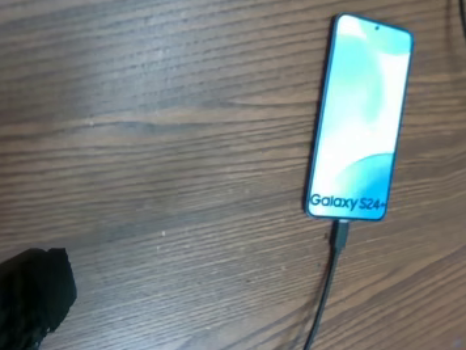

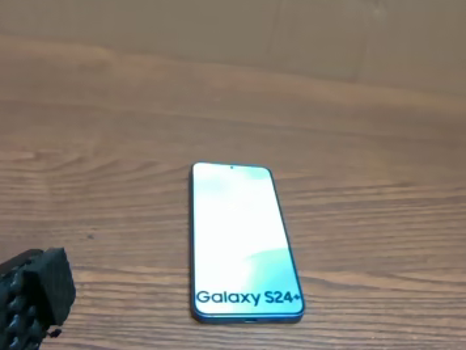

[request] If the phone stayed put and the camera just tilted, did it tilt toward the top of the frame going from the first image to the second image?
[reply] Yes
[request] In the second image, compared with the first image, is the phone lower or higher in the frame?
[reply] Lower
